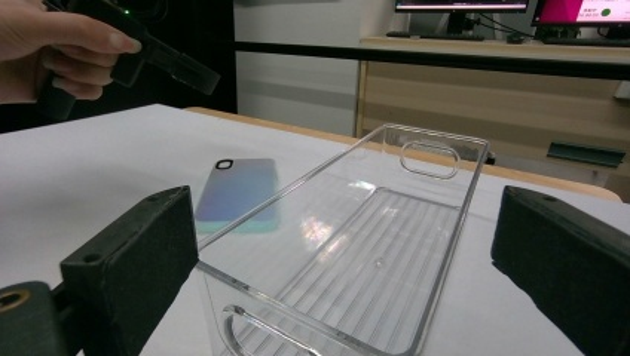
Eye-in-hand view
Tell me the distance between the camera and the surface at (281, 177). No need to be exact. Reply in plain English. The surface at (281, 177) sits about 38 centimeters away.
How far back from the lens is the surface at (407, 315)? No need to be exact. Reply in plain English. The depth is 20 centimeters.
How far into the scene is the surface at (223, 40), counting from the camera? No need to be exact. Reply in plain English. That's 152 centimeters.
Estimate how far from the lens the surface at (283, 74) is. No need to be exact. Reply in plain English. 172 centimeters or so.
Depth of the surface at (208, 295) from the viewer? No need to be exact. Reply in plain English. Close to 13 centimeters.
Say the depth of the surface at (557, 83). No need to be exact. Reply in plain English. Somewhere near 115 centimeters.
